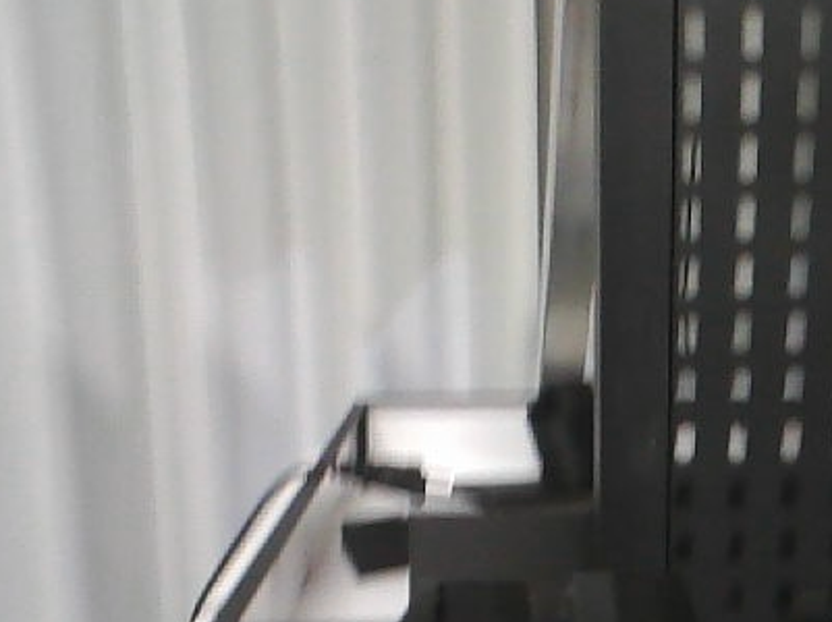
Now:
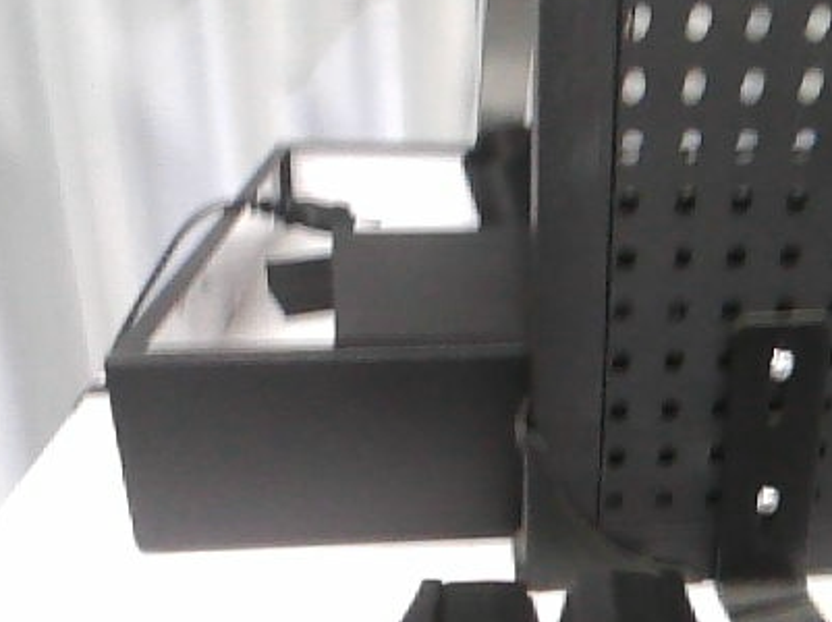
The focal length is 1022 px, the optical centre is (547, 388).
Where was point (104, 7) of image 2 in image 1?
[207, 273]
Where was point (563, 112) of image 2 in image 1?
[622, 416]
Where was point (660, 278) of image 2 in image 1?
[717, 564]
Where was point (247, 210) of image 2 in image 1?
[328, 474]
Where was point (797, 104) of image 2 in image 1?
out of view
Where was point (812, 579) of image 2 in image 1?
out of view
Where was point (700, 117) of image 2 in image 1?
[747, 413]
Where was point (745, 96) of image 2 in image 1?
[789, 402]
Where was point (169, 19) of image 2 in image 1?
[263, 283]
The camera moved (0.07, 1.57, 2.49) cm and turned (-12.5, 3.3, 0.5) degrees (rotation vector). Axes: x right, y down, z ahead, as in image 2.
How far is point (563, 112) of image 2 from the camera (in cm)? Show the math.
In image 1: (622, 416)
Lens distortion: small
With the camera's turn undone = (622, 416) rotated by (12.5, -3.3, -0.5) degrees = (563, 190)
Shift in y = 190 - 112 = 78 px
Pixels from centre = 190 - 388 = -198 px
Depth = (focal length * move down - pixels from centre * move ahead) / shift = (1022 * 1.57 - (-198) * 2.49) / 78 = (1604.54 - (-493.02)) / 78 = 2097.56 / 78 = 26.9 cm
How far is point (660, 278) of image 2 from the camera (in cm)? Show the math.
In image 1: (717, 564)
Lens distortion: small
With the camera's turn undone = (717, 564) rotated by (12.5, -3.3, -0.5) degrees = (655, 338)
Shift in y = 338 - 278 = 60 px
Pixels from centre = 338 - 388 = -50 px
Depth = (focal length * move down - pixels from centre * move ahead) / shift = (1022 * 1.57 - (-50) * 2.49) / 60 = (1604.54 - (-124.5)) / 60 = 1729.04 / 60 = 28.8 cm
